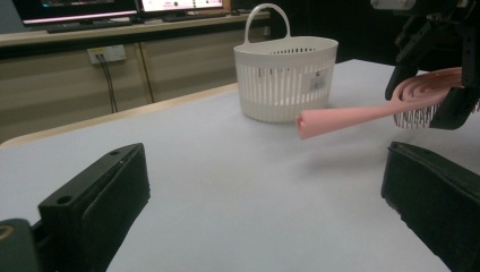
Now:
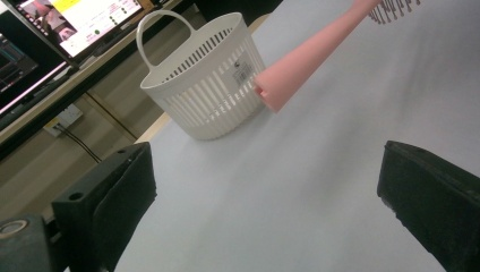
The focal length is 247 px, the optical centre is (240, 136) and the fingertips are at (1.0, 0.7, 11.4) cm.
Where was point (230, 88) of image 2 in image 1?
[303, 88]
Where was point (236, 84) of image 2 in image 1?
[308, 88]
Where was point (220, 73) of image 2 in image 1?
[304, 71]
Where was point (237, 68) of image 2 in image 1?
[316, 76]
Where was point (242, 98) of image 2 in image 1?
[306, 101]
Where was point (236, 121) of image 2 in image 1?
[290, 117]
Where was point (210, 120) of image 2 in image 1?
[272, 104]
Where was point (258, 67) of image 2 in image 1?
[327, 88]
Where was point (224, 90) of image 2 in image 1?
[298, 87]
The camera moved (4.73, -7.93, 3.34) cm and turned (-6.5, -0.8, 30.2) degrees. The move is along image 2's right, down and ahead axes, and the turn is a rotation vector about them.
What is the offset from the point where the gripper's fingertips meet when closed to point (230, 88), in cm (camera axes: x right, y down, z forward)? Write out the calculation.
Match in image 1: (303, 88)
Lens distortion: small
Corrected for the turn = (303, 88) rotated by (6.5, 0.8, -30.2) degrees = (267, 32)
Shift in y = 32 − 88 = -56 px
Pixels from centre = 32 − 136 = -104 px
Depth = (focal length × move down − pixels from centre × move ahead) / shift = (247 × (-7.93) − (-104) × 3.34) / (-56) = (-1958.71 − (-347.36)) / (-56) = -1611.35 / (-56) = 28.8 cm
Right of the camera = (x − centre x) × depth / focal length = (230 − 240) × 28.8 / 247 = -1.2 cm
Down from the camera = (y − centre y) × depth / focal length = (88 − 136) × 28.8 / 247 = -5.6 cm
Offset = (right, down, depth) − fingertips = (-1.2, -5.6, 28.8) − (1.0, 0.7, 11.4) = (-2.2, -6.3, 17.4) cm
Would closing now pinch that exact spot? no
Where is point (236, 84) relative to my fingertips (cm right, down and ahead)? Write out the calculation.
Match in image 1: (308, 88)
Lens distortion: small
Corrected for the turn = (308, 88) rotated by (6.5, 0.8, -30.2) degrees = (272, 29)
Shift in y = 29 − 84 = -55 px
Pixels from centre = 29 − 136 = -107 px
Depth = (focal length × move down − pixels from centre × move ahead) / shift = (247 × (-7.93) − (-107) × 3.34) / (-55) = (-1958.71 − (-357.38)) / (-55) = -1601.33 / (-55) = 29.1 cm
Right of the camera = (x − centre x) × depth / focal length = (236 − 240) × 29.1 / 247 = -0.5 cm
Down from the camera = (y − centre y) × depth / focal length = (84 − 136) × 29.1 / 247 = -6.1 cm
Offset = (right, down, depth) − fingertips = (-0.5, -6.1, 29.1) − (1.0, 0.7, 11.4) = (-1.5, -6.8, 17.7) cm
Would closing now pinch that exact spot? no
